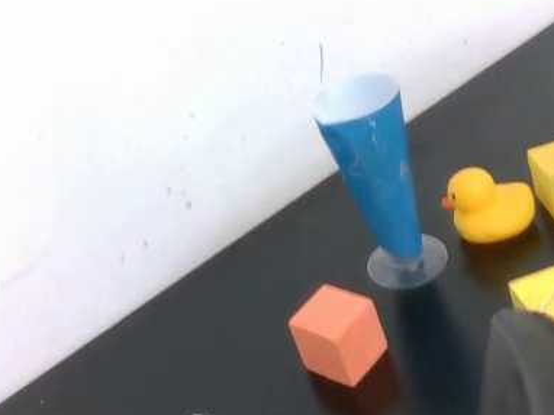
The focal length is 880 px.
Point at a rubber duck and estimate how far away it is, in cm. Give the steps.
Position in the image: (493, 212)
Endpoints: (448, 196), (529, 223)
Size in the image = sqrt((529 - 448)**2 + (223 - 196)**2) = 85 px
True size ~ 5.3 cm
Distance from the camera = focal length * true size / size in the image = 880 * 5.3 / 85 = 54.9 cm
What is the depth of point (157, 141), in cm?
65.2
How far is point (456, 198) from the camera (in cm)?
58.2
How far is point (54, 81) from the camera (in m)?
0.598
